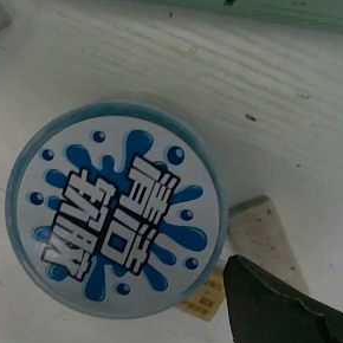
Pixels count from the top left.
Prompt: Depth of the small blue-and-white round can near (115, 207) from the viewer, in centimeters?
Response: 12.9 cm

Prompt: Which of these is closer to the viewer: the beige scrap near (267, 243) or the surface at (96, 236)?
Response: the surface at (96, 236)

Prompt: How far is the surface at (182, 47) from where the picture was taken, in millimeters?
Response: 188 mm

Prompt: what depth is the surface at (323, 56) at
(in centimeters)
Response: 18.9 cm

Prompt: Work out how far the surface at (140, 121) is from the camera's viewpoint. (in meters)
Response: 0.125 m

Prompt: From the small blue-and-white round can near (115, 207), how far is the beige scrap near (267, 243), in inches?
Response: 3.4 in

